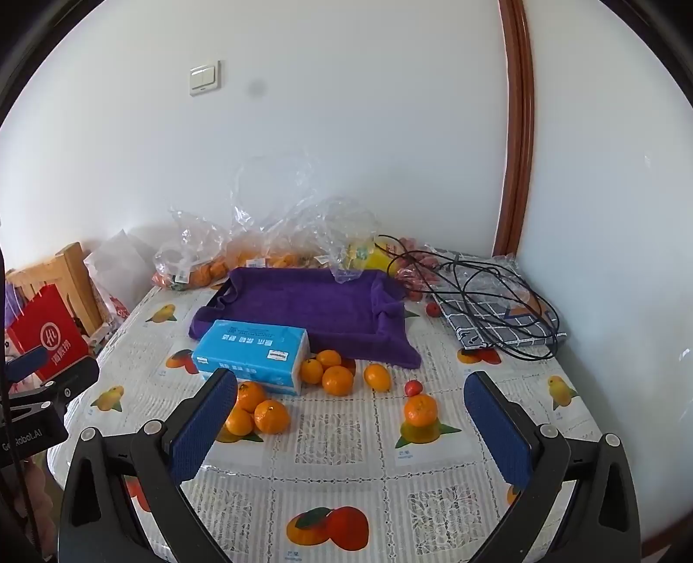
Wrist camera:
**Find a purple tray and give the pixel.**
column 311, row 303

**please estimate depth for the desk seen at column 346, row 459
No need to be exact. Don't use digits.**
twenty-five centimetres

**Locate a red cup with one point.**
not in frame

